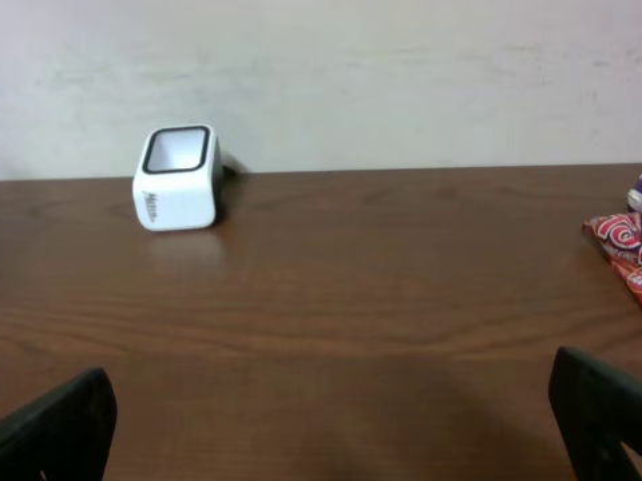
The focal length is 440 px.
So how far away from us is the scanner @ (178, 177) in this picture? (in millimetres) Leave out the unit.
470
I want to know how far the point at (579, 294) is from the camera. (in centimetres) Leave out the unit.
36.2
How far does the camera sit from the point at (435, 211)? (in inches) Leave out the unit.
19.6
